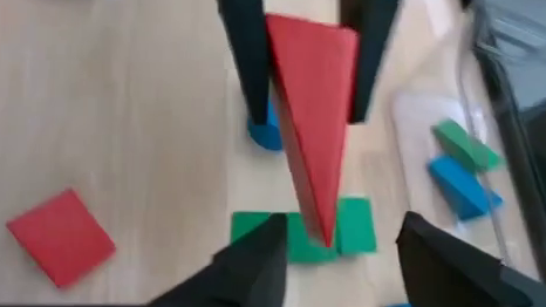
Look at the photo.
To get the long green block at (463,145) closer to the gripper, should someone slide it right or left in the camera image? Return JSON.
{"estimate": "left"}
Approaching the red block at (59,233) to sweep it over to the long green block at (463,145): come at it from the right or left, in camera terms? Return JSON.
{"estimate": "left"}
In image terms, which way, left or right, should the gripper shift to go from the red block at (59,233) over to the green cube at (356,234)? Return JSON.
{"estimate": "right"}
